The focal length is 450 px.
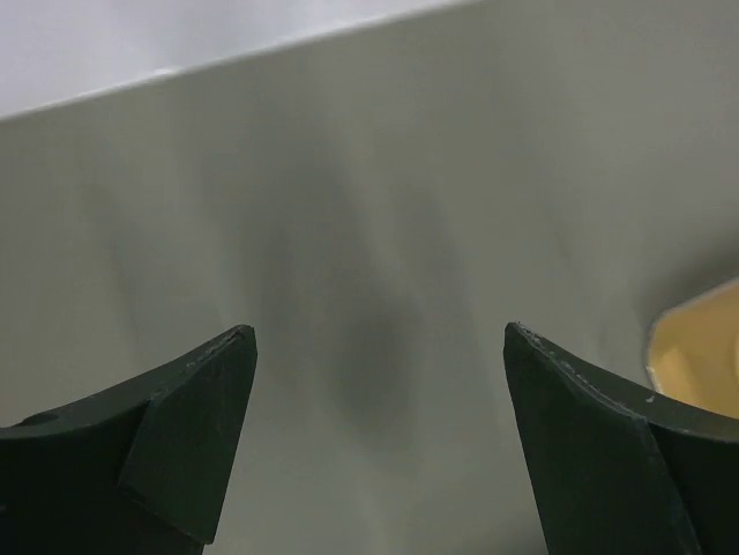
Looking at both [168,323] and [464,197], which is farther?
[464,197]

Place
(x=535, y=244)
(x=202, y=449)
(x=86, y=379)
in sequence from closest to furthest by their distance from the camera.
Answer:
1. (x=202, y=449)
2. (x=86, y=379)
3. (x=535, y=244)

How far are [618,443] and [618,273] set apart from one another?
0.150 m

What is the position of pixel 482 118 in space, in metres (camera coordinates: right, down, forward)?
(0.049, -0.073, 0.205)

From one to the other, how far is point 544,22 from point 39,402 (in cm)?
27.3

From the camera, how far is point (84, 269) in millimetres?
178

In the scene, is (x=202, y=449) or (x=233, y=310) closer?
(x=202, y=449)

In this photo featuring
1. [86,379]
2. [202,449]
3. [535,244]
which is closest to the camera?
[202,449]

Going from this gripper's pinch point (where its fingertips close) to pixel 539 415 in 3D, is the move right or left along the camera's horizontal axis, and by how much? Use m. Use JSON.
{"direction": "right", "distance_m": 0.041}

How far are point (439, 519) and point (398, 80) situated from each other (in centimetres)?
19.0

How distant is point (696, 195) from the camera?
8.47 inches

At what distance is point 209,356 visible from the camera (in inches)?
4.50

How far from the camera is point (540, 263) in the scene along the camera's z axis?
0.202 m

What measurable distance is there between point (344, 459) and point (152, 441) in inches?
4.40

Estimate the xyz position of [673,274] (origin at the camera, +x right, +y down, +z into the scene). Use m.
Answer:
(0.140, -0.002, 0.210)

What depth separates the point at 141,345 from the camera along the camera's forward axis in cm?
17.7

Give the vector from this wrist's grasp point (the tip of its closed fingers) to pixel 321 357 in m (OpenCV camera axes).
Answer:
(-0.023, 0.014, 0.037)

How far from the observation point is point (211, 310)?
0.598 ft

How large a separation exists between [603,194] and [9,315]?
256mm

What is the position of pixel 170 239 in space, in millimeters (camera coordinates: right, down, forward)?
(-84, -16, 183)

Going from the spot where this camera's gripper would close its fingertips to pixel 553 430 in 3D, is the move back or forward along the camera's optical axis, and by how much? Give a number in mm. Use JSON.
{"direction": "back", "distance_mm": 43}

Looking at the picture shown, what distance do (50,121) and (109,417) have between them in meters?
0.163

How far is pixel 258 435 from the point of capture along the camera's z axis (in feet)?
0.590

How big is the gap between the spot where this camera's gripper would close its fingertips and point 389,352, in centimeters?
4.2

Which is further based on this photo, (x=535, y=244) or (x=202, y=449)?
(x=535, y=244)

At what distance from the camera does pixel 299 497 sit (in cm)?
17.9

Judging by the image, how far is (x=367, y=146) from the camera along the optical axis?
0.647ft
